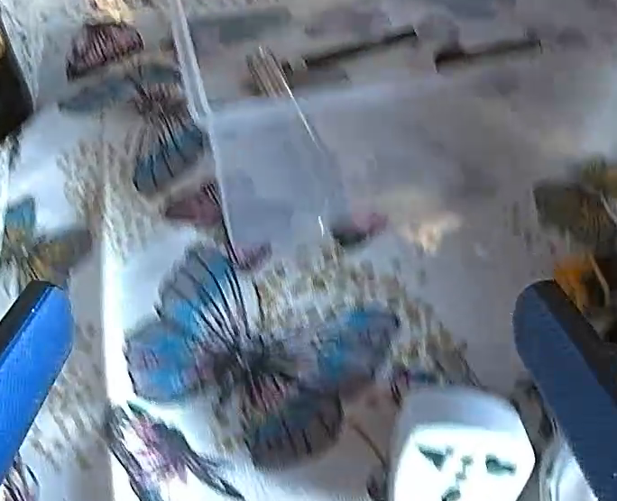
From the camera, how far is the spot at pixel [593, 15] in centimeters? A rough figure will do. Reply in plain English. Judging by eye, the spot at pixel [593, 15] is 34 centimetres from the camera.
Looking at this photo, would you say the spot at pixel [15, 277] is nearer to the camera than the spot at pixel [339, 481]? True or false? false
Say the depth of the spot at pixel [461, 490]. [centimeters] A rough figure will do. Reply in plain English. The depth of the spot at pixel [461, 490] is 13 centimetres.
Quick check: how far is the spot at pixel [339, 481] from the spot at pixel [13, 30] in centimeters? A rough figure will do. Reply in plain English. The distance from the spot at pixel [339, 481] to the spot at pixel [13, 30] is 28 centimetres.
